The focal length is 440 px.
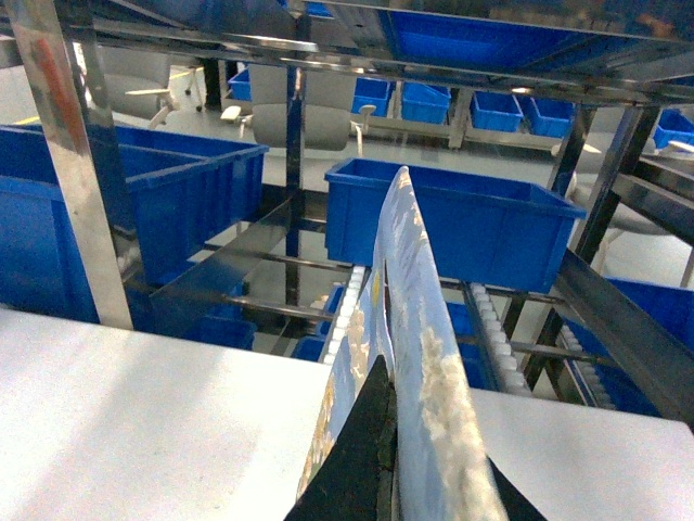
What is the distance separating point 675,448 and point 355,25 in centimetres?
51.1

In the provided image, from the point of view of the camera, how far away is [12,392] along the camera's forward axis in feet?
1.257

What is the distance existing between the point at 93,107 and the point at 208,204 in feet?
1.526

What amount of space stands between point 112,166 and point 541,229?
2.191 feet

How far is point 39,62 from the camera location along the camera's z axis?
31.2 centimetres

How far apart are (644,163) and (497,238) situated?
1.342 feet

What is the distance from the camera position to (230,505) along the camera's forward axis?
31.7cm

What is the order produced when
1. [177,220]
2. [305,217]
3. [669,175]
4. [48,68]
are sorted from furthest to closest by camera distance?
[305,217], [669,175], [177,220], [48,68]

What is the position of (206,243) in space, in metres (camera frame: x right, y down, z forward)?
(-0.316, -0.054, 0.908)

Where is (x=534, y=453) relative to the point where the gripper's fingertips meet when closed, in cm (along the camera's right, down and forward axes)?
(14.6, 13.8, 27.9)

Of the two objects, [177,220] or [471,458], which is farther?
[177,220]

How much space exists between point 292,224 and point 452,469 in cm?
112.4

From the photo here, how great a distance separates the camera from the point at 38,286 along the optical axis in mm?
511

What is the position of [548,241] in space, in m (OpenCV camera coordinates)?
(0.341, -0.050, 0.776)

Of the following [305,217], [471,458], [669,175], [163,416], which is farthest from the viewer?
[305,217]

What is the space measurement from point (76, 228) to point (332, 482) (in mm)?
424

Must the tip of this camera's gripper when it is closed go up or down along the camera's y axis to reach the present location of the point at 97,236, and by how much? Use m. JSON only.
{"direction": "up", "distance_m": 0.054}

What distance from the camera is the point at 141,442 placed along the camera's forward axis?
0.355 meters

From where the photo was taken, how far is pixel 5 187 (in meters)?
0.464

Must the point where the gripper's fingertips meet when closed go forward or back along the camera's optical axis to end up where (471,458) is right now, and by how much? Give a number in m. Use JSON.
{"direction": "back", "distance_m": 0.039}

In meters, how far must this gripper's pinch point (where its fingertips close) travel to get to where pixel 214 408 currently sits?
0.334

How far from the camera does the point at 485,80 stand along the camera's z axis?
756 mm

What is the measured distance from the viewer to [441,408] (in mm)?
70

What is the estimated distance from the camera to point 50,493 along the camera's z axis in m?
0.316

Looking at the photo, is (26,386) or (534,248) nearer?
(26,386)

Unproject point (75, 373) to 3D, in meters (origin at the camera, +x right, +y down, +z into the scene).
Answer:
(-0.266, 0.098, 0.406)
